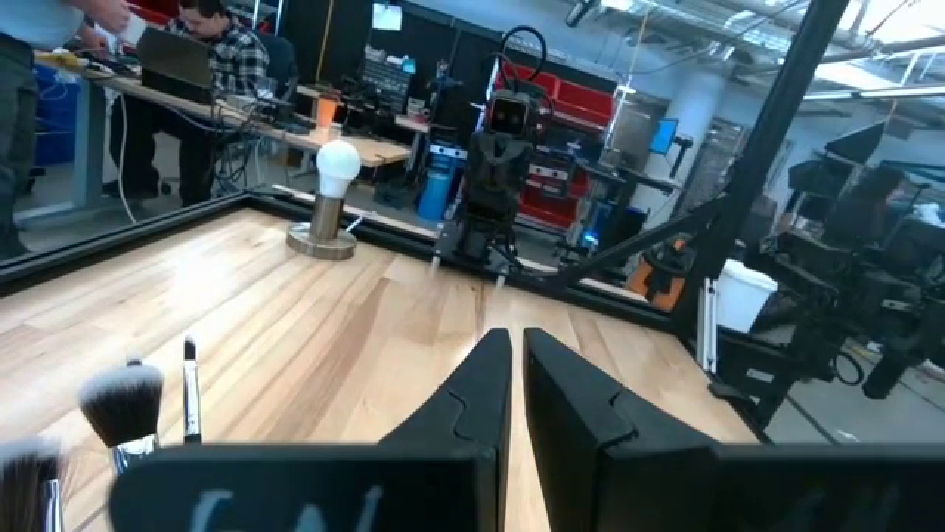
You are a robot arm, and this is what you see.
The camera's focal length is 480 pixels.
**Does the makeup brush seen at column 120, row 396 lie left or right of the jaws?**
left

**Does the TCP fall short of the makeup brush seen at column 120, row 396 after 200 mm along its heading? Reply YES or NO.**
NO

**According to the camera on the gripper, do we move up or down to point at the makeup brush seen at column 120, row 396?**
down

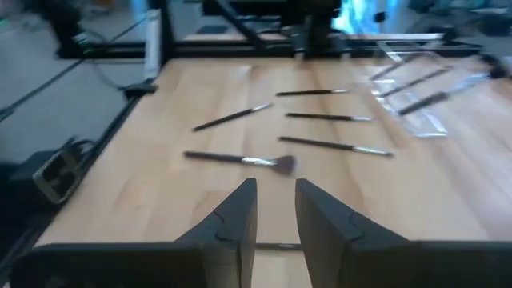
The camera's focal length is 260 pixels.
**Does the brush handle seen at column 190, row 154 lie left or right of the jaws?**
left

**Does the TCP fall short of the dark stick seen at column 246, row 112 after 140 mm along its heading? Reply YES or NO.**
YES

